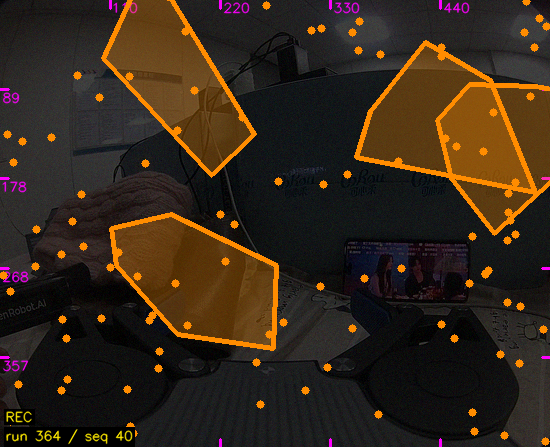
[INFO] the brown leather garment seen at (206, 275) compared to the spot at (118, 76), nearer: the brown leather garment seen at (206, 275)
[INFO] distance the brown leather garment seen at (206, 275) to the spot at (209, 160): 22.9 centimetres
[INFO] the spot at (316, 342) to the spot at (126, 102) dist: 240.5 centimetres
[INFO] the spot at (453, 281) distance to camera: 23.2 centimetres
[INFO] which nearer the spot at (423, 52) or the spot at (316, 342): the spot at (316, 342)
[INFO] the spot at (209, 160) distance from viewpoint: 40.9 centimetres
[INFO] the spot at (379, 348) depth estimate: 6.1 centimetres
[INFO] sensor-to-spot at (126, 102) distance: 183.3 centimetres
